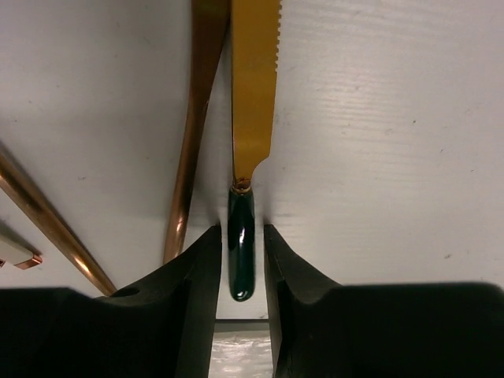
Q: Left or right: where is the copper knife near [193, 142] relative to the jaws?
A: Confirmed: left.
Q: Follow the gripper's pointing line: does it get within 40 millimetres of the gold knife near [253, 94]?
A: nope
